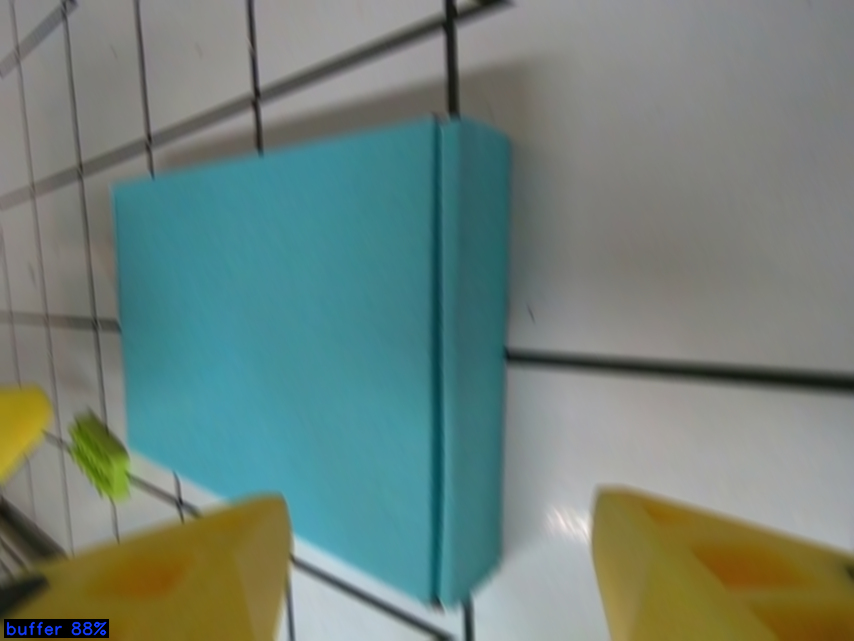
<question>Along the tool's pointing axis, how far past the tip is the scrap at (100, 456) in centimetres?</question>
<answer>Something like 19.9 cm.</answer>
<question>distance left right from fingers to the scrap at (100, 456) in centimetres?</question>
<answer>That's 21.6 cm to the left.</answer>
